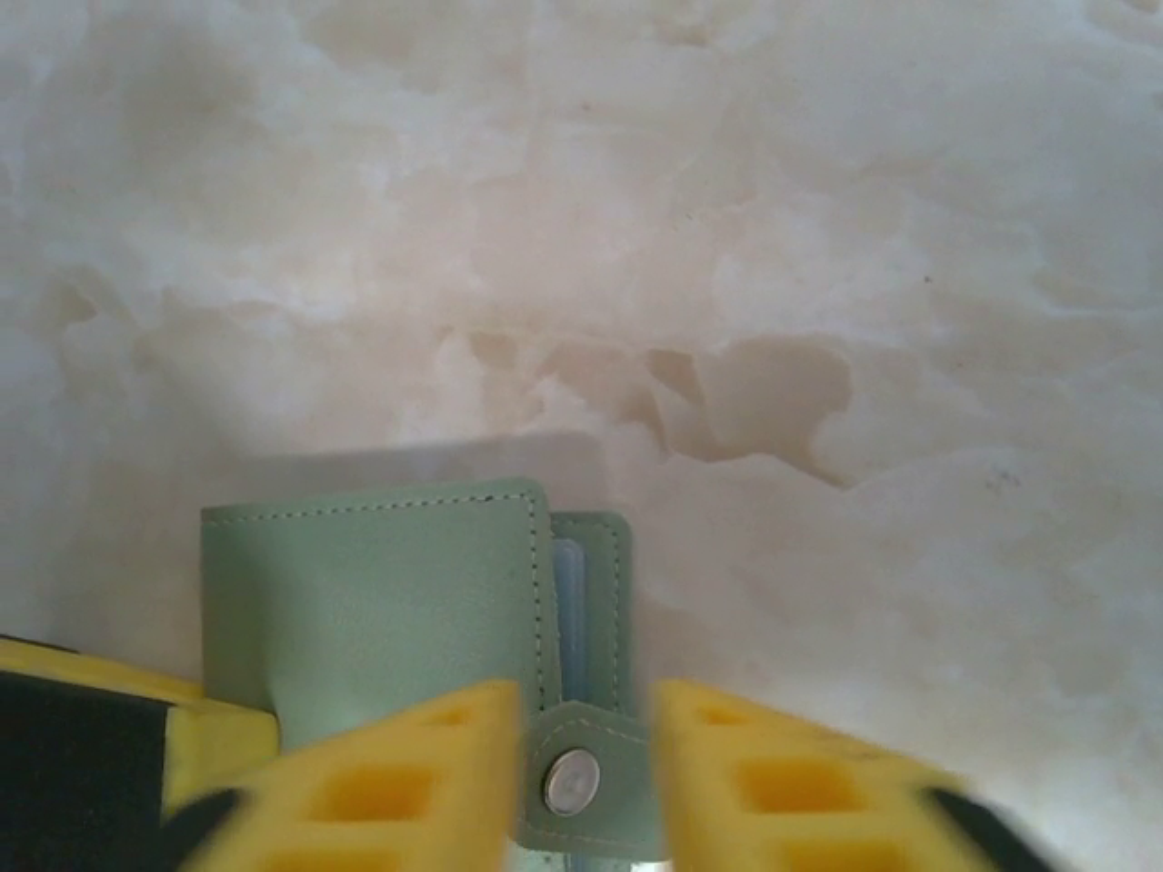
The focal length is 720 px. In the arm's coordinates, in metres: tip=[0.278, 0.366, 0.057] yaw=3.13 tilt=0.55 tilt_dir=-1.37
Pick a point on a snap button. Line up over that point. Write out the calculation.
Snap button: pixel (575, 772)
Going straight down, the gripper lands at: (612, 652)
Error right in the image ≈ -0.004 m
Error up in the image ≈ -0.014 m
Image right, in the arm's axes = (cos(yaw), sin(yaw)) = (cos(3.13), sin(3.13)) = (-1.000, 0.012)
Image up, in the arm's axes = (-sin(yaw), cos(yaw)) = (-0.012, -1.000)
Move = error right · image right + error up · image up = -0.004 · (-1.000, 0.012) + (-0.014) · (-0.012, -1.000) = (0.004, 0.014) m
Goal = tip + move = (0.278, 0.366) + (0.004, 0.014) = (0.282, 0.380) m
Length of the move = √(0.004² + 0.014²) = 0.015 m
Already lined up (within 0.02 m)? 0.015 < 0.02, so yes
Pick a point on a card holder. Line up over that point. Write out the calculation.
Card holder: pixel (353, 607)
Going straight down, the gripper lands at: (612, 652)
Error right in the image ≈ -0.047 m
Error up in the image ≈ 0.008 m
Image right, in the arm's axes = (cos(yaw), sin(yaw)) = (cos(3.13), sin(3.13)) = (-1.000, 0.012)
Image up, in the arm's axes = (-sin(yaw), cos(yaw)) = (-0.012, -1.000)
Move = error right · image right + error up · image up = -0.047 · (-1.000, 0.012) + 0.008 · (-0.012, -1.000) = (0.047, -0.009) m
Goal = tip + move = (0.278, 0.366) + (0.047, -0.009) = (0.325, 0.357) m
Length of the move = √(0.047² + (-0.009)²) = 0.048 m
Already lined up (within 0.02 m)? 0.048 ≥ 0.02, so no
